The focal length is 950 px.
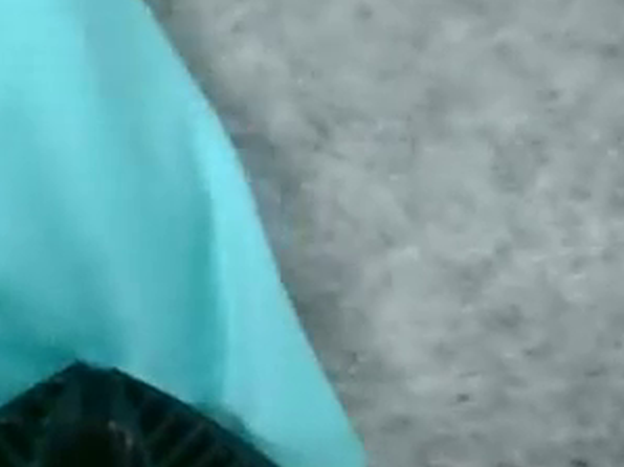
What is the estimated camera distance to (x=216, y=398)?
126 mm

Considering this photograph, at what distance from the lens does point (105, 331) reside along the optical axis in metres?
0.12

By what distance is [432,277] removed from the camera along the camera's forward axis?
0.13 meters

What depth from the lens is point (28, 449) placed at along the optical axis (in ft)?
0.35
